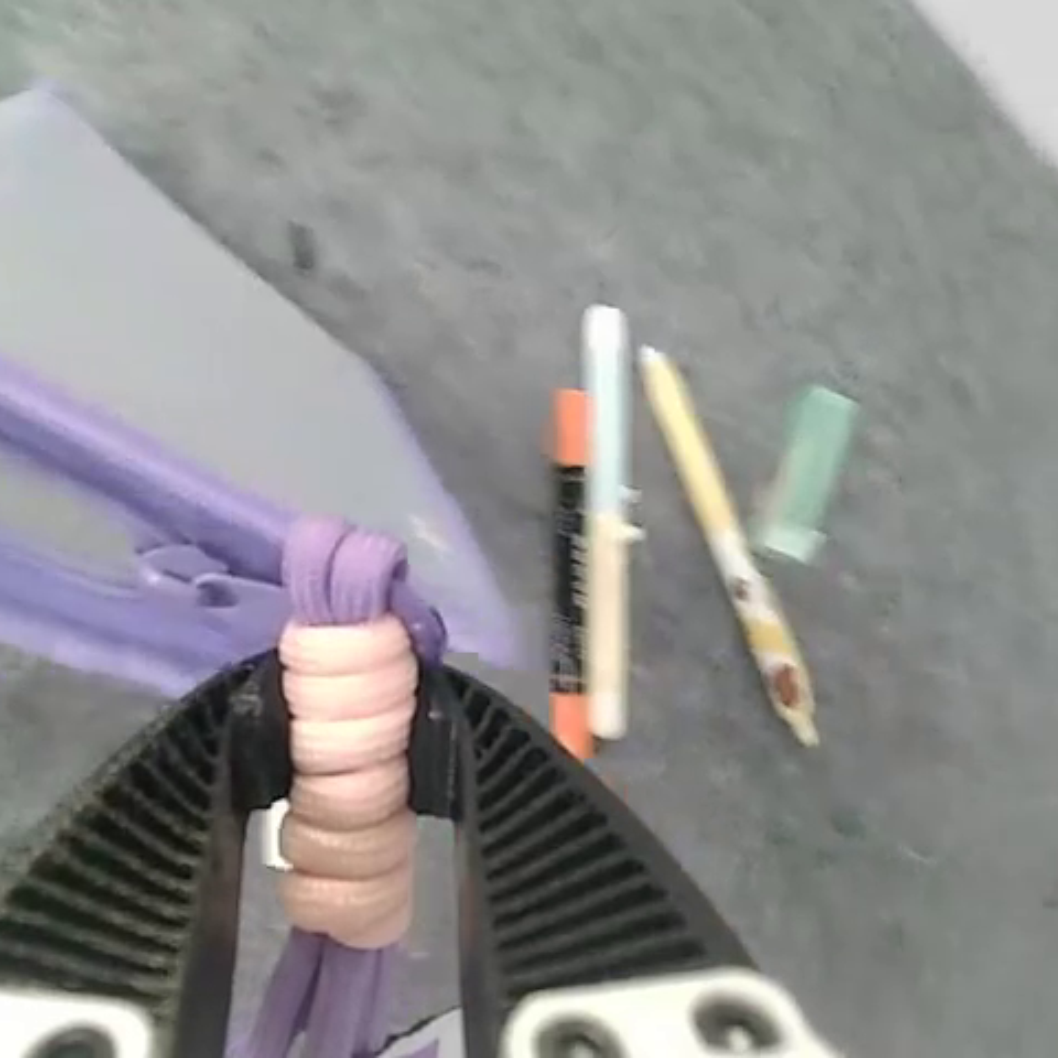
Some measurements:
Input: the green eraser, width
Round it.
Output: Probably around 2 cm.
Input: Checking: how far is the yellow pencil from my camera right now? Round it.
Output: Maybe 33 cm.
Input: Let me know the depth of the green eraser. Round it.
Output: 33 cm from the camera.
